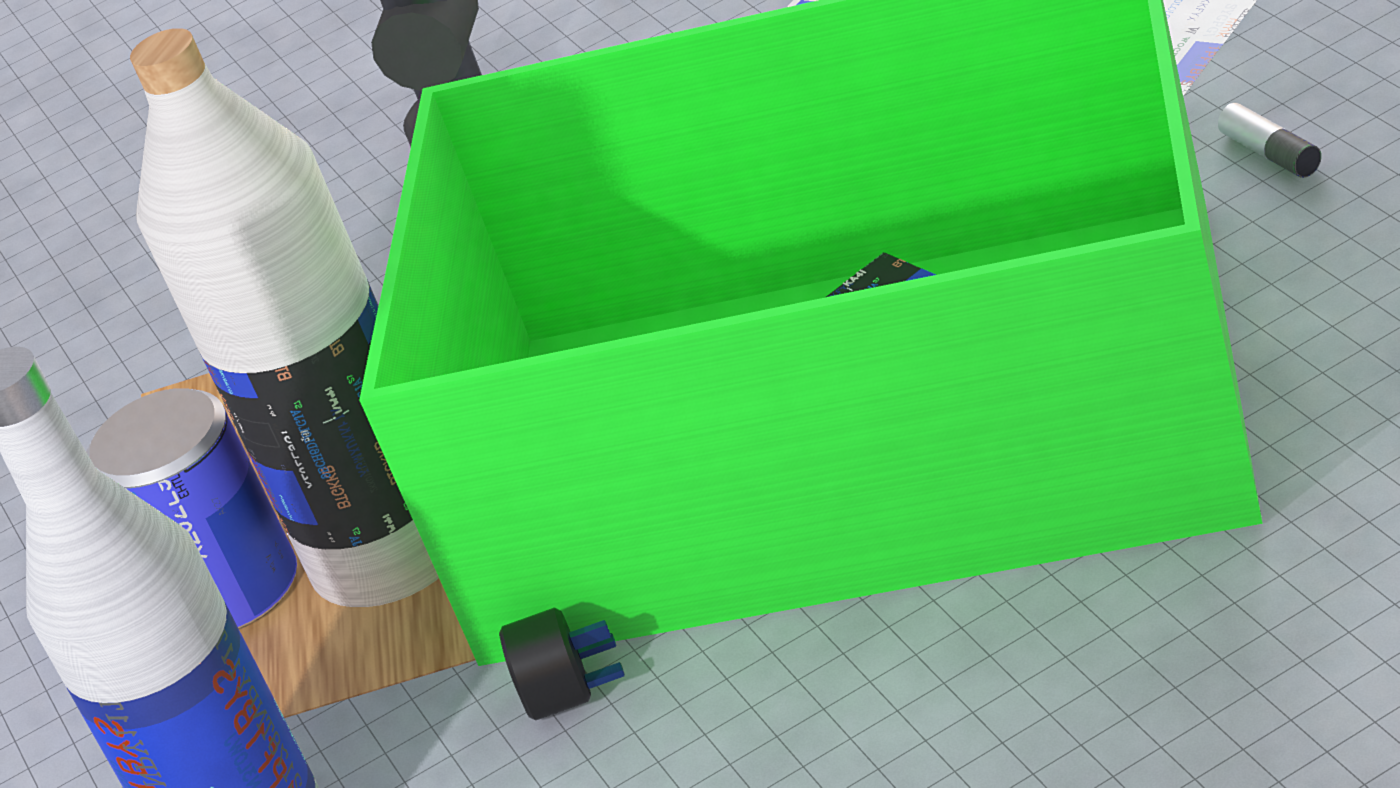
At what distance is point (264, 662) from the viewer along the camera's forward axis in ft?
4.778

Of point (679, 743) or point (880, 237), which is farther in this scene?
point (880, 237)

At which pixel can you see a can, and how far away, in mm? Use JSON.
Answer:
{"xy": [202, 492], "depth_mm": 1430}

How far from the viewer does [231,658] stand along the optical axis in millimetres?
1246

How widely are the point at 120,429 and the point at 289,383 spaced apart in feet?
0.399

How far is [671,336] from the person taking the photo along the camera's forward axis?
4.201ft

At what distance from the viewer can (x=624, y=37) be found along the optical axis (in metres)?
1.844

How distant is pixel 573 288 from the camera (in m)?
1.582

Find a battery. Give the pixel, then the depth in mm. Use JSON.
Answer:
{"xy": [1269, 140], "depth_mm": 1539}

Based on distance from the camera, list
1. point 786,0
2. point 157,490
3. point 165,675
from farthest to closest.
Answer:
point 786,0 → point 157,490 → point 165,675

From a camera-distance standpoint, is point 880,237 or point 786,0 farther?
point 786,0

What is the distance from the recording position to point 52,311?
5.829ft

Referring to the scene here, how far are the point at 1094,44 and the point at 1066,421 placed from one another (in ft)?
0.849

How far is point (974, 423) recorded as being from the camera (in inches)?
51.37

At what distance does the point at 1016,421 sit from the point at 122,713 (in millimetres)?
412

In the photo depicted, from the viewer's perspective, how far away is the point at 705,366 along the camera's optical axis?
4.232 feet

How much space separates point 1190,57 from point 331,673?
605 mm

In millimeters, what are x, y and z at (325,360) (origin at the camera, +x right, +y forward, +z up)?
(-178, 1380, 16)

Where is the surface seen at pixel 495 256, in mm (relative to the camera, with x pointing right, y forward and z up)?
(-110, 1567, 74)
